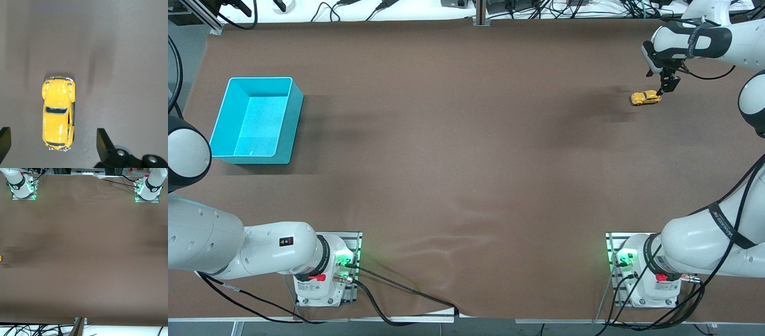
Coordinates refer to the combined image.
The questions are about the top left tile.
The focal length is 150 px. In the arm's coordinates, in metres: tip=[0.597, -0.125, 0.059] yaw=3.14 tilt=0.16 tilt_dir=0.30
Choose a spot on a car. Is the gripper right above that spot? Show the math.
Car: at (58, 114)
Spot straight below the gripper: (59, 120)
Offset right in the picture: about -0.002 m
Offset up in the picture: about 0.007 m
Picture right, in the arm's axes = (cos(yaw), sin(yaw)) = (cos(3.14), sin(3.14)) = (-1.000, 0.002)
Picture up, in the arm's axes = (-sin(yaw), cos(yaw)) = (-0.002, -1.000)
Move = offset right * picture right + offset up * picture up = -0.002 * (-1.000, 0.002) + 0.007 * (-0.002, -1.000) = (0.002, -0.007) m
Target = tip + move = (0.597, -0.125) + (0.002, -0.007) = (0.599, -0.132) m
Length of the move = sqrt(0.002^2 + (-0.007)^2) = 0.007 m
Lined up (within 0.02 m)? 0.007 < 0.02, so yes
